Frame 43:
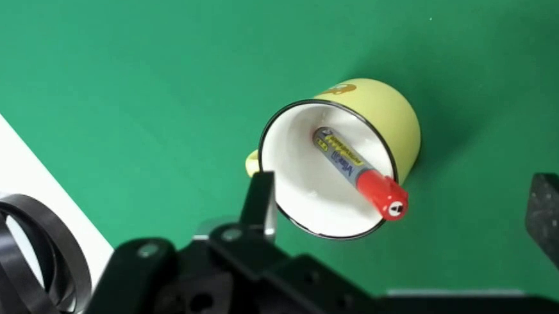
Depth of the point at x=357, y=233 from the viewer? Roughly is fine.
~31 cm
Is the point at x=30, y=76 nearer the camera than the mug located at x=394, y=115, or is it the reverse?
the mug located at x=394, y=115
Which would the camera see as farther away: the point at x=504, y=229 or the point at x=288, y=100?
the point at x=288, y=100
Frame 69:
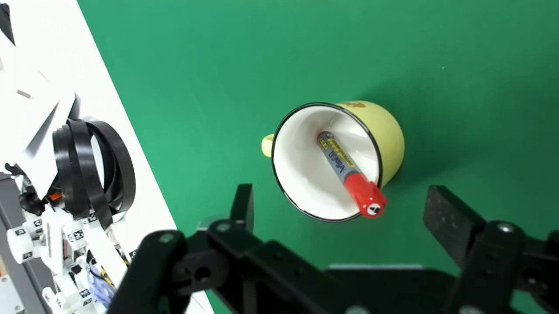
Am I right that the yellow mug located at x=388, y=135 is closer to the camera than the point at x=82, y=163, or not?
yep
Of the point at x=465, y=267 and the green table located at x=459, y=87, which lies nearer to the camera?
the point at x=465, y=267
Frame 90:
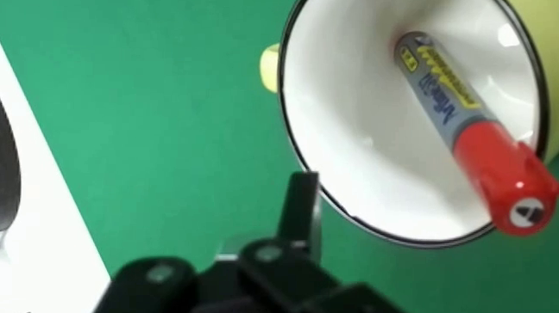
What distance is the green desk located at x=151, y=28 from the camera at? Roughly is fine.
~40 cm
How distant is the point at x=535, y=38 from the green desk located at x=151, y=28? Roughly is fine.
~28 cm
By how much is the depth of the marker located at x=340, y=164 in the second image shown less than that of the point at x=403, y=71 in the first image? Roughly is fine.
8 cm
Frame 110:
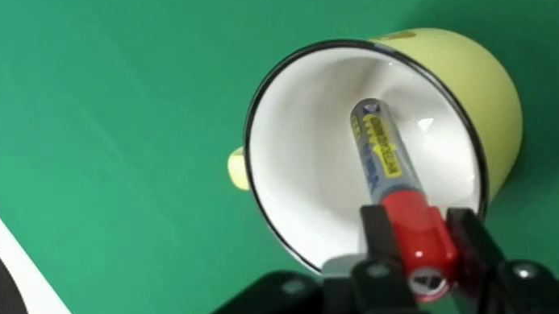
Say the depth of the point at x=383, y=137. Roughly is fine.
~21 cm
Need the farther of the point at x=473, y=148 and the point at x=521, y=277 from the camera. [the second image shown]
the point at x=473, y=148
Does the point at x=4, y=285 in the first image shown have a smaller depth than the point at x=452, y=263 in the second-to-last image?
nope
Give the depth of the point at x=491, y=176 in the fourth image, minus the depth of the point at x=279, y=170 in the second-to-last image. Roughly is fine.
-16 cm
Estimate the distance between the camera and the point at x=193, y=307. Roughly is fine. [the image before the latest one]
~11 cm
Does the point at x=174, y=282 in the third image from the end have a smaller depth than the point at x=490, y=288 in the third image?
yep
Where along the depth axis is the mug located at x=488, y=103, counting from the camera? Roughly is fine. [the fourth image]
~21 cm
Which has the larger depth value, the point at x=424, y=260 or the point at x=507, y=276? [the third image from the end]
the point at x=424, y=260
